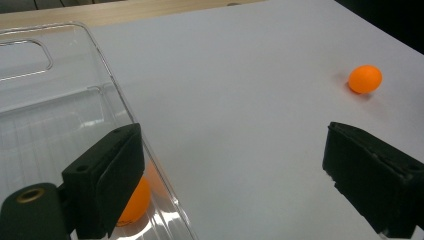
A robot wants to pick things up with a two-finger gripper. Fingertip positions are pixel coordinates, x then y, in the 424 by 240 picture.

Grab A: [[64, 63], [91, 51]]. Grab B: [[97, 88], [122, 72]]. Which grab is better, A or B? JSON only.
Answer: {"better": "B", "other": "finger_hits_object"}

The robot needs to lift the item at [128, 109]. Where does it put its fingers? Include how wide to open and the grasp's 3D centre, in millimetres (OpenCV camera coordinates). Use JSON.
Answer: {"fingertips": [[94, 79], [119, 71]], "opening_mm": 26, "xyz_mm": [-109, -46, 226]}

